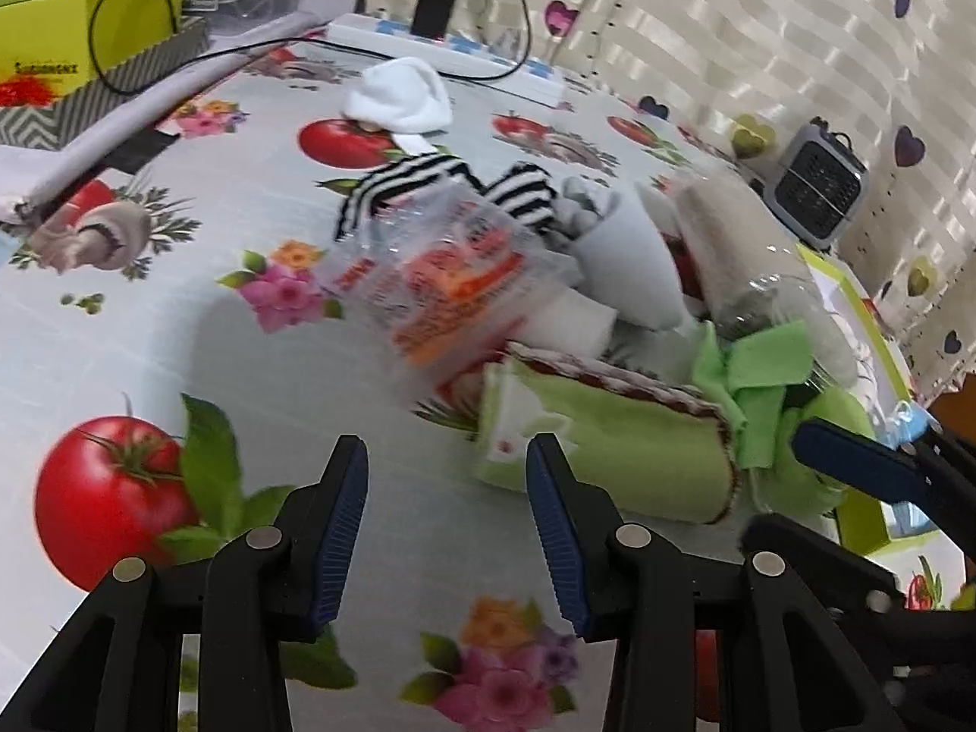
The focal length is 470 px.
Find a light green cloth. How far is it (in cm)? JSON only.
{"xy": [661, 460], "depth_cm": 15.5}
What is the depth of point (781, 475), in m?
0.167
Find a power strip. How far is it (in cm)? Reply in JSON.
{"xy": [454, 56], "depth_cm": 41.1}
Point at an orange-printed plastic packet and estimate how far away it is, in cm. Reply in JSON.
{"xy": [442, 275], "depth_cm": 17.7}
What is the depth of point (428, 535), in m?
0.145
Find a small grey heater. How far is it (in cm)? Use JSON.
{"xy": [817, 190], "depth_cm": 40.8}
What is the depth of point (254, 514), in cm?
13.4
